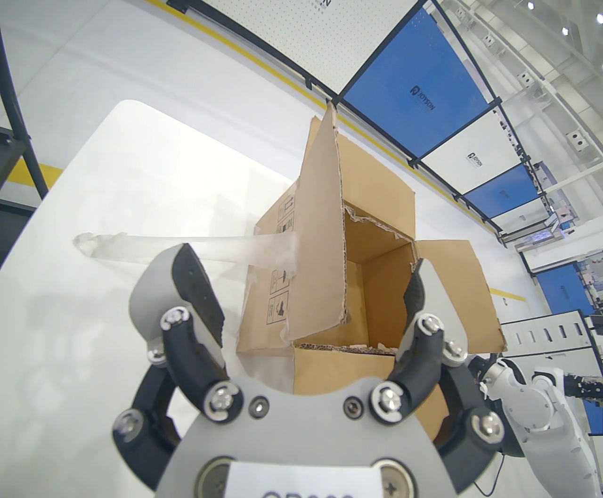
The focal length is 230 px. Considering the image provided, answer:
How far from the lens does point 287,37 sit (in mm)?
1731

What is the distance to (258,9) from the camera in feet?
5.087

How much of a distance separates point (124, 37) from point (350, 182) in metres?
1.696

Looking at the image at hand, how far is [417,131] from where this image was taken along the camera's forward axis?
261.2 centimetres

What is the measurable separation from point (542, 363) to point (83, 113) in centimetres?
396.5

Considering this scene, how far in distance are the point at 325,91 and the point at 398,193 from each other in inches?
87.06

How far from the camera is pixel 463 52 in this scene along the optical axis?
182.9 centimetres

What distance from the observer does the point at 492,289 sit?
10.377 ft

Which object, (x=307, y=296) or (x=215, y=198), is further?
(x=215, y=198)

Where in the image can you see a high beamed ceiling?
(541, 48)

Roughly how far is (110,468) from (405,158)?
11.437 feet

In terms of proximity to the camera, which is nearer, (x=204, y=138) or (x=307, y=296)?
(x=307, y=296)

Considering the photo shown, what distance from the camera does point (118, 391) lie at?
247 mm

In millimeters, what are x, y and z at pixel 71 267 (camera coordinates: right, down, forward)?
(-293, 23, 263)

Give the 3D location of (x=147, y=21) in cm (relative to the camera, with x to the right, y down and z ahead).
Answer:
(-99.8, -141.6, 126.3)

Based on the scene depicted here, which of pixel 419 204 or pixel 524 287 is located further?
pixel 524 287

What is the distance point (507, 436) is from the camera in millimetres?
1479

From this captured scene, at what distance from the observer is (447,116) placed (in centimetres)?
242.2
